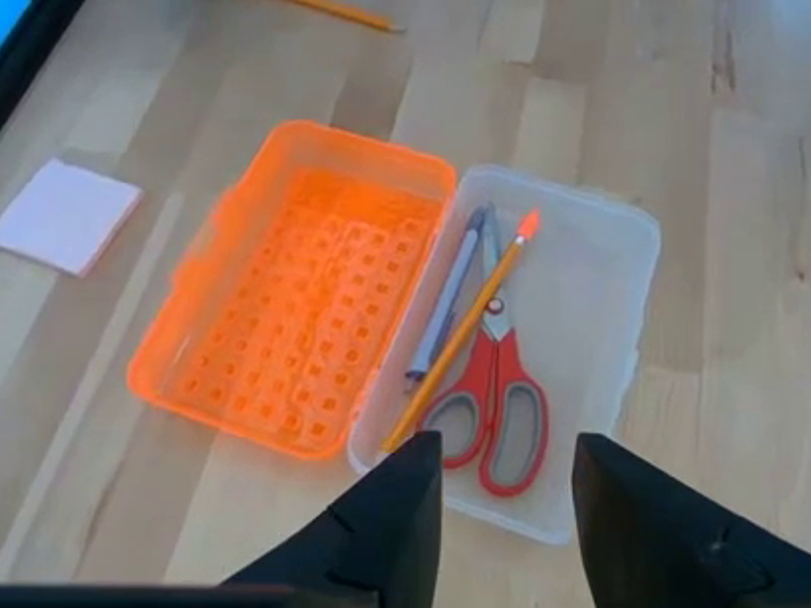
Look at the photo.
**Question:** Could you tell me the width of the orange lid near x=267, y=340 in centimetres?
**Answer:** About 14.5 centimetres.

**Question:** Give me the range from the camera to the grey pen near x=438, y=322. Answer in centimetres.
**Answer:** About 40.0 centimetres.

